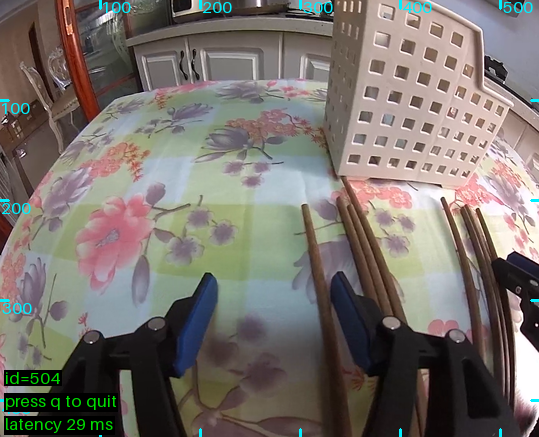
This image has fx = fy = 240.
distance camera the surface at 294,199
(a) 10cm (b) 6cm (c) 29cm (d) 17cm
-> d
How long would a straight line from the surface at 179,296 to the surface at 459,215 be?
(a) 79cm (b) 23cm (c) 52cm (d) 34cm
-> b
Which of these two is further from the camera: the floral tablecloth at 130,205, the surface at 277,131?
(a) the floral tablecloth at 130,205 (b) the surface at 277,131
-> b
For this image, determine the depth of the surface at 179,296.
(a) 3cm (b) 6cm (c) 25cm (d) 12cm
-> d
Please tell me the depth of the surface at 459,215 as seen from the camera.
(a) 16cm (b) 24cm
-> a
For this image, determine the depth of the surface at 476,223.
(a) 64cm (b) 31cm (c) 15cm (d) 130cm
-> c
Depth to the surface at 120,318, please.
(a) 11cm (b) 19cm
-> a
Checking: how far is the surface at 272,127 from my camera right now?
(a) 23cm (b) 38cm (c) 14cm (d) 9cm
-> a
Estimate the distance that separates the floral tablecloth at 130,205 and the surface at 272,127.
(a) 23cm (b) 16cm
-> b
